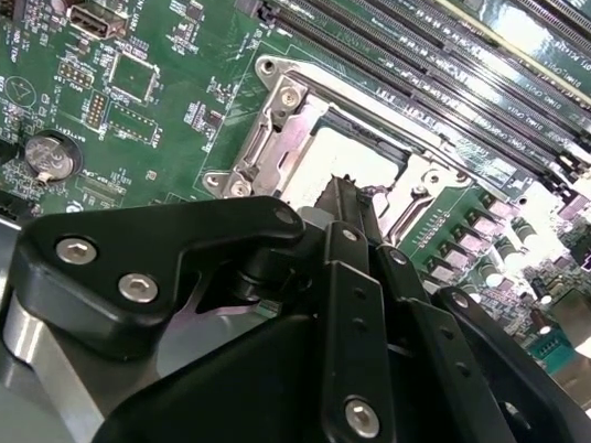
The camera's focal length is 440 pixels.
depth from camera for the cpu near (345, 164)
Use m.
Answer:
I'd estimate 0.181 m.
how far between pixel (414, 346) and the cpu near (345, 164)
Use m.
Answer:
approx 0.104 m
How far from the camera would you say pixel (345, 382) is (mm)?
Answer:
About 67 mm.
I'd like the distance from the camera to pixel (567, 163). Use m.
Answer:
Somewhere near 0.175 m.
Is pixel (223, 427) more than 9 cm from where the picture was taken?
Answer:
no
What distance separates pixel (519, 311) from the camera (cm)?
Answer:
That's 22.7 cm.
